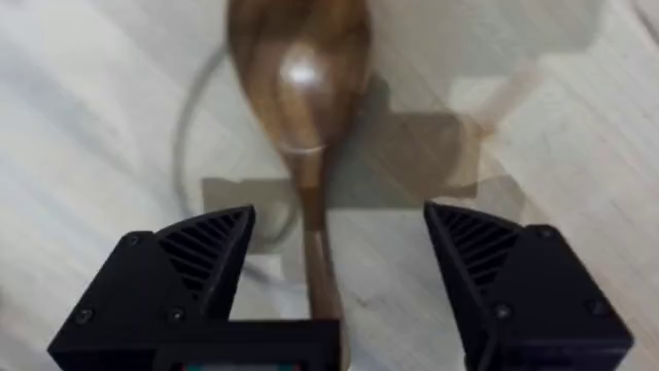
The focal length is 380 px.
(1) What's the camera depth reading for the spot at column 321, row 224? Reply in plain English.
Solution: That's 0.221 metres.
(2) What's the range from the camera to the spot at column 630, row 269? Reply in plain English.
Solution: I'd say 0.228 metres.
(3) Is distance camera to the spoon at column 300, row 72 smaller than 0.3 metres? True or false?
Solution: true
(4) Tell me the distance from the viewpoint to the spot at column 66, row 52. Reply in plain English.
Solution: The camera is 0.201 metres from the spot at column 66, row 52.
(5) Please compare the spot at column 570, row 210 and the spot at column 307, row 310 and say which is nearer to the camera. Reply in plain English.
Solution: Should be the spot at column 570, row 210.
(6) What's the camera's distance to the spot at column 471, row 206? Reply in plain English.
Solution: Approximately 0.218 metres.
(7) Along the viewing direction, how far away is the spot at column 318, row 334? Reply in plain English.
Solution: 0.105 metres or so.
